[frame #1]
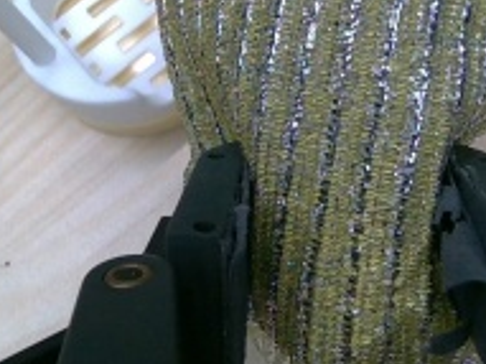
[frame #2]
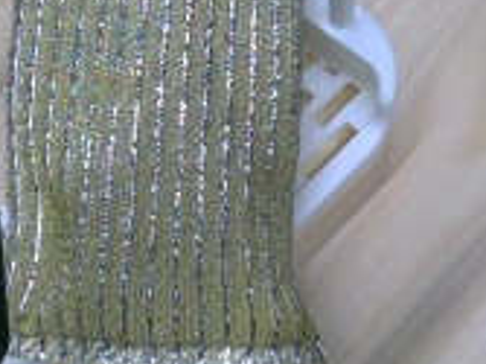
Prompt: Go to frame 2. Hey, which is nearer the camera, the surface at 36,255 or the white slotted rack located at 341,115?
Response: surface at 36,255

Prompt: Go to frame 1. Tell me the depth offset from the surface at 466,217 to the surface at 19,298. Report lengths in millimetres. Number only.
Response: 93

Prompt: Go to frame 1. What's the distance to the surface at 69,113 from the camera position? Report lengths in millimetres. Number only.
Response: 192

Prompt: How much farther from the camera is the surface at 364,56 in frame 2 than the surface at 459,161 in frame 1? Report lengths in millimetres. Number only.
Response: 99

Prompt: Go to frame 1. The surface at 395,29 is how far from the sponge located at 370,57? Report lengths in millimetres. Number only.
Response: 6

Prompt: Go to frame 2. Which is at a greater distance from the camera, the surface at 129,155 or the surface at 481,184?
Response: surface at 481,184

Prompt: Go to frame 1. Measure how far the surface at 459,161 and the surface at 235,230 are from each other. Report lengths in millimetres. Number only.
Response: 39

